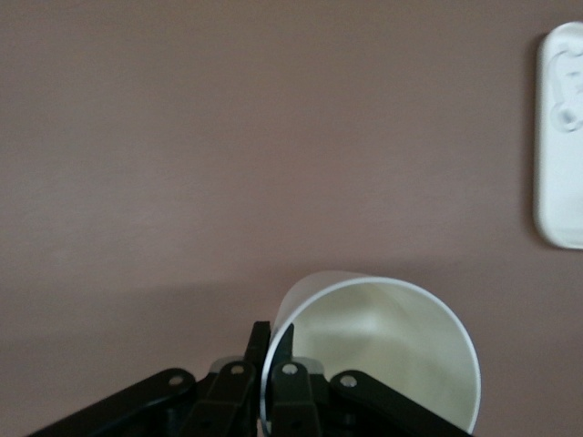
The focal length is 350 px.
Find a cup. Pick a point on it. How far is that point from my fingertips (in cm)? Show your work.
Where the fingertips would meet: at (272, 355), depth ≈ 16.4 cm
Cup: at (381, 327), depth ≈ 18.8 cm
Forward = object depth − fingertip depth = 18.8 − 16.4 = 2.4 cm
Right of the fingertips ≈ 5.7 cm
Down from the fingertips ≈ -0.6 cm
Straight-line distance = √(forward² + right² + down²) = √(2.4² + 5.7² + (-0.6)²) = 6.2 cm
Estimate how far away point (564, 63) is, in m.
0.356
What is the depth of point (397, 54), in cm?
33.0
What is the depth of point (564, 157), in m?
0.351
